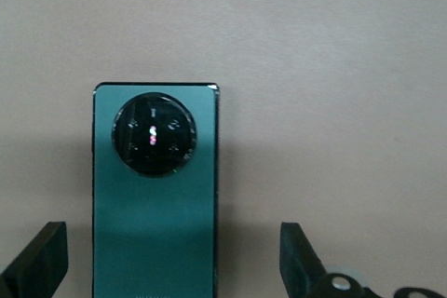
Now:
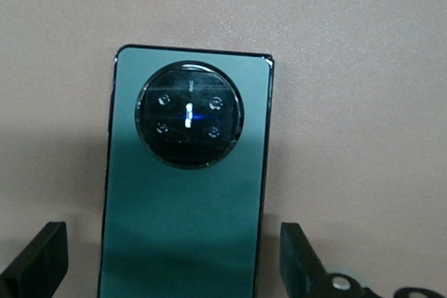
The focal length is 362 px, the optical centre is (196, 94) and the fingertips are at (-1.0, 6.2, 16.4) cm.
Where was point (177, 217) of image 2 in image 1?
[150, 215]
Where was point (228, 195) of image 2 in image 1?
[188, 195]
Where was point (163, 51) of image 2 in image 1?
[130, 86]
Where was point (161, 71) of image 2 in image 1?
[130, 102]
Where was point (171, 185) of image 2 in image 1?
[143, 190]
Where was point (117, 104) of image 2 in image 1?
[97, 130]
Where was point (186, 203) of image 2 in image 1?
[156, 204]
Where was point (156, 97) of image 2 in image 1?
[127, 122]
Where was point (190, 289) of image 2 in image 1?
[164, 271]
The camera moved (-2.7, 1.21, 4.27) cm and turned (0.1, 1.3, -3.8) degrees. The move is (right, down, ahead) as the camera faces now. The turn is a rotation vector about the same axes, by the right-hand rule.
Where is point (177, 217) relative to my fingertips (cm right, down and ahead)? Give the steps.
Same point in image 1: (150, 215)
Lens distortion: small
Without the rotation = (150, 215) rotated by (-0.1, -1.3, 3.8) degrees = (134, 213)
Disparity in x = 134 - 177 = -43 px
Pixels from centre = 134 - 196 = -62 px
Depth = (focal length × move right - pixels from centre × move ahead) / disparity = (362 × (-2.7) - (-62) × 4.27) / (-43) = (-977.4 - (-264.74)) / (-43) = -712.66 / (-43) = 16.6 cm
Right of the camera = (x - centre x) × depth / focal length = (177 - 196) × 16.6 / 362 = -0.9 cm
Down from the camera = (y - centre y) × depth / focal length = (217 - 94) × 16.6 / 362 = 5.6 cm
Offset = (right, down, depth) - fingertips = (-0.9, 5.6, 16.6) - (-1.0, 6.2, 16.4) = (0.1, -0.6, 0.2) cm
Between the fingers? yes
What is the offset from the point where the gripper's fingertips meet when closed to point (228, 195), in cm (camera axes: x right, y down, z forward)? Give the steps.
Same point in image 1: (188, 195)
Lens distortion: small
Without the rotation = (188, 195) rotated by (-0.1, -1.3, 3.8) degrees = (173, 195)
Disparity in x = 173 - 228 = -55 px
Pixels from centre = 173 - 196 = -23 px
Depth = (focal length × move right - pixels from centre × move ahead) / disparity = (362 × (-2.7) - (-23) × 4.27) / (-55) = (-977.4 - (-98.21)) / (-55) = -879.19 / (-55) = 16.0 cm
Right of the camera = (x - centre x) × depth / focal length = (228 - 196) × 16.0 / 362 = 1.4 cm
Down from the camera = (y - centre y) × depth / focal length = (195 - 94) × 16.0 / 362 = 4.5 cm
Offset = (right, down, depth) - fingertips = (1.4, 4.5, 16.0) - (-1.0, 6.2, 16.4) = (2.4, -1.7, -0.4) cm
Between the fingers? maybe
